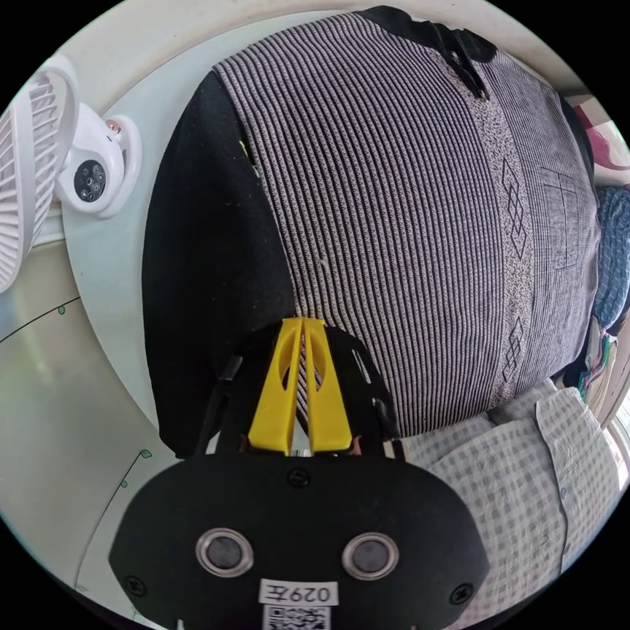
From where the picture was taken, the surface at (269, 175) is about 5.2 inches away.
The surface at (176, 436) lies at roughly 11.0 inches from the camera.
Relative to the camera, the surface at (426, 260) sits at a depth of 6.2 inches.
